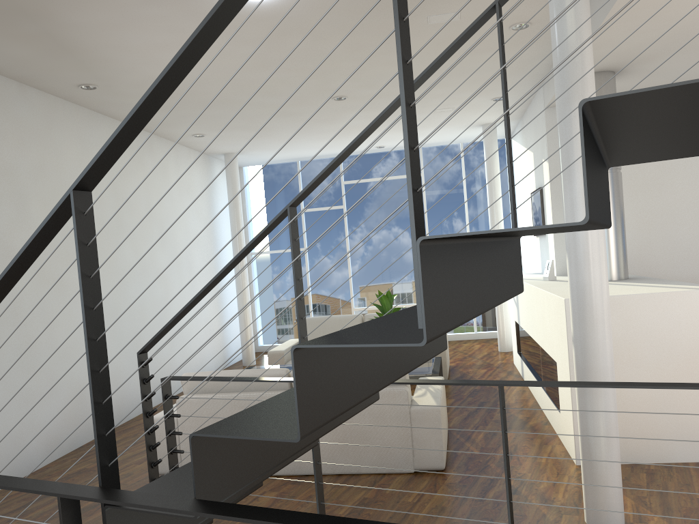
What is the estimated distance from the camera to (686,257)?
452 centimetres

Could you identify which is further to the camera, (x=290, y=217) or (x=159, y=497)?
(x=290, y=217)

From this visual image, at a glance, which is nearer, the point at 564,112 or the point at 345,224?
the point at 564,112

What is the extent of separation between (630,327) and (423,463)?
1.23 meters

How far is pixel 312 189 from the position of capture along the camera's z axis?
6.67 ft

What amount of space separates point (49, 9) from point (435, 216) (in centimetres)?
530

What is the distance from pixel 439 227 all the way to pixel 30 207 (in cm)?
483

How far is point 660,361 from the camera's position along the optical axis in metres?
2.96

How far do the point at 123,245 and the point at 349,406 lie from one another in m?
4.10

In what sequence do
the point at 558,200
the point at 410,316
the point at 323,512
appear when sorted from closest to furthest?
the point at 410,316 → the point at 323,512 → the point at 558,200

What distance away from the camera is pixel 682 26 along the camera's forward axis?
10.4 feet

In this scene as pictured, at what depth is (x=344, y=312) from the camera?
7721mm

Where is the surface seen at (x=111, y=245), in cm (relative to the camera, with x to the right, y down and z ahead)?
(-185, -25, 470)

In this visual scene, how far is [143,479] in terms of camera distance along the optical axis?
3.37 m

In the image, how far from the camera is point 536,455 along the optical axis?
127 inches

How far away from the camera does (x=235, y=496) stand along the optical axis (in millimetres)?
1672

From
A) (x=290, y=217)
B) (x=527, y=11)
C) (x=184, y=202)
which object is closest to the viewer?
(x=290, y=217)

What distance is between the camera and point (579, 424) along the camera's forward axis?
7.88 feet

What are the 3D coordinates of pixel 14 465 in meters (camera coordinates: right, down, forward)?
(-1.94, 1.09, 3.51)

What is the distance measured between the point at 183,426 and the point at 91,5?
2160 mm

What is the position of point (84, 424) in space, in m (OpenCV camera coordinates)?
(-1.84, 1.01, 4.19)

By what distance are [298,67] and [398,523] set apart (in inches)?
112
